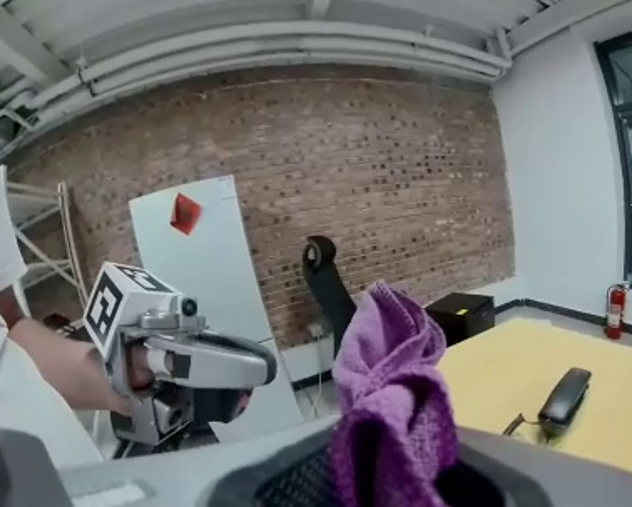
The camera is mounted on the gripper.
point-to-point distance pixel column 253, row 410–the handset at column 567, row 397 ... 1.47 m
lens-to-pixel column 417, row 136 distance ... 2.04 m
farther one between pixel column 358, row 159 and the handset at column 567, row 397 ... pixel column 358, row 159
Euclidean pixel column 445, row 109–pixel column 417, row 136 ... 0.47 m
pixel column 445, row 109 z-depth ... 2.07 m
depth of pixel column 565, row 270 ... 1.62 m
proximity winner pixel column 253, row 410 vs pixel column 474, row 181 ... pixel column 253, row 410
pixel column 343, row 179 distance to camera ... 1.97 m
